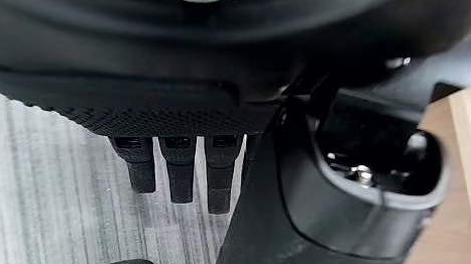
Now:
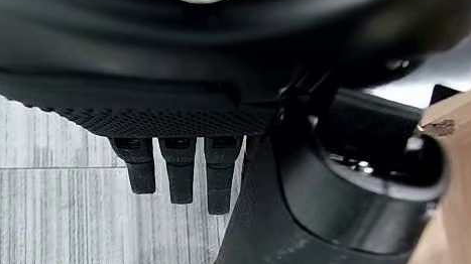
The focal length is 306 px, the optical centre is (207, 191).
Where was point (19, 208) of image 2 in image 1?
out of view
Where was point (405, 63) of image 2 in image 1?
on the gripper
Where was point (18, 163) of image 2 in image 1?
out of view
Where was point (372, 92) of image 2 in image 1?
moved
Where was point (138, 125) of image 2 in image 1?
on the gripper
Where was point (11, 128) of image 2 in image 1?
out of view
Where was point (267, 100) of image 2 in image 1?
on the gripper
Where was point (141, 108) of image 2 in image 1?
on the gripper
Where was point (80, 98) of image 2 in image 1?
on the gripper
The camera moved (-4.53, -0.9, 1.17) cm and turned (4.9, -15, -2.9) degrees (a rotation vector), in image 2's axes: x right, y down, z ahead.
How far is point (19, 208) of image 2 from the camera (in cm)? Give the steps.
Same point in image 1: out of view, so can't triangulate
Depth by eye ≈ 57.3 cm
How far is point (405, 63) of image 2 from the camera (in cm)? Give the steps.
Same point in image 1: it moves with the camera, so can't triangulate
Depth by eye ≈ 5.7 cm
